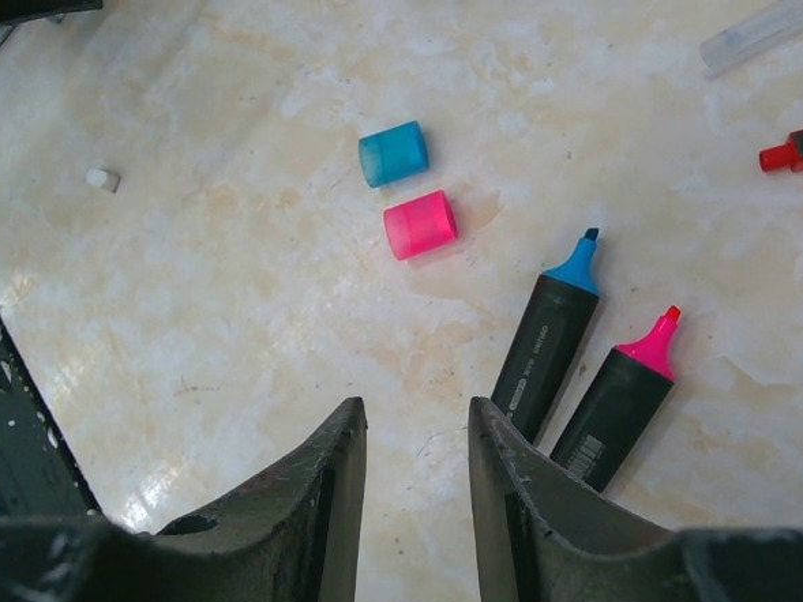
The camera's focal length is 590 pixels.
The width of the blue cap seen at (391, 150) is 1.3 in.
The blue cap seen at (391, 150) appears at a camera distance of 11.4 in.
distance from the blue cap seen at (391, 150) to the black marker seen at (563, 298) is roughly 4.5 in
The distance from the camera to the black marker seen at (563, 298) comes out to 9.7 in.
